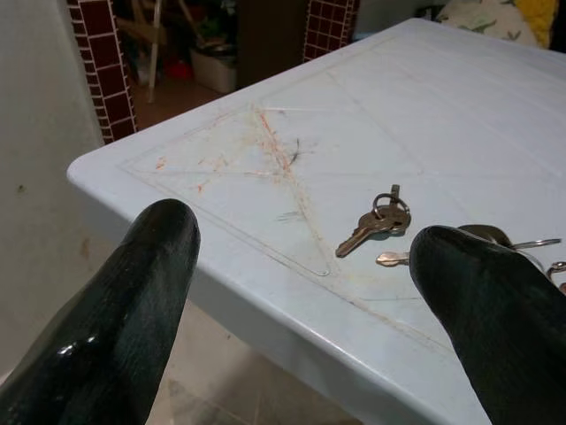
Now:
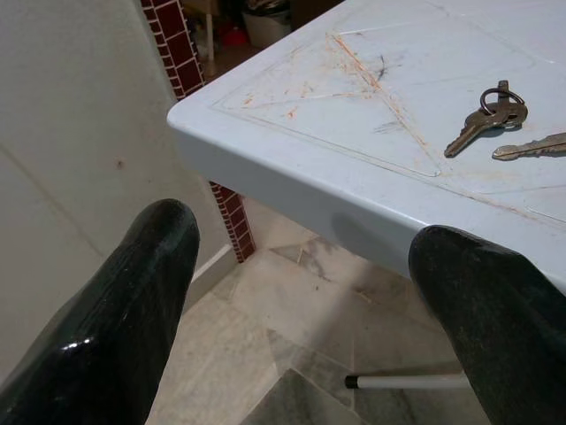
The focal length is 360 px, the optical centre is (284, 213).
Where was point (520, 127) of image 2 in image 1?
[403, 233]
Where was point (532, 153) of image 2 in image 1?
[409, 262]
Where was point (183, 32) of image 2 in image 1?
[117, 65]
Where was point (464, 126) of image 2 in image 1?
[357, 226]
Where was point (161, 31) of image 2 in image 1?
[92, 60]
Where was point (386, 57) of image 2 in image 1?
[301, 141]
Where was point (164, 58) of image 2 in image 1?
[91, 87]
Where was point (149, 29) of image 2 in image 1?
[80, 56]
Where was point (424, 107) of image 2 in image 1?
[326, 200]
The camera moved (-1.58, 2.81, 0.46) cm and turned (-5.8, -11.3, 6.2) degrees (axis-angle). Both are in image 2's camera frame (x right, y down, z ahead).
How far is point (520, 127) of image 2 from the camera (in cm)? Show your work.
In image 1: (403, 233)
Lens distortion: small
Without the rotation = (403, 233) rotated by (5.8, 11.3, -6.2) degrees = (488, 178)
Disparity in y = 178 - 127 = 51 px
Pixels from centre = 178 - 213 = -35 px
Depth = (focal length * move down - pixels from centre * move ahead) / disparity = (360 * 2.81 - (-35) * 0.46) / 51 = (1011.6 - (-16.1)) / 51 = 1027.7 / 51 = 20.2 cm
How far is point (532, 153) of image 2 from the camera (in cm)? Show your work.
In image 1: (409, 262)
Lens distortion: small
Without the rotation = (409, 262) rotated by (5.8, 11.3, -6.2) degrees = (497, 209)
Disparity in y = 209 - 153 = 56 px
Pixels from centre = 209 - 213 = -4 px
Depth = (focal length * move down - pixels from centre * move ahead) / disparity = (360 * 2.81 - (-4) * 0.46) / 56 = (1011.6 - (-1.84)) / 56 = 1013.44 / 56 = 18.1 cm
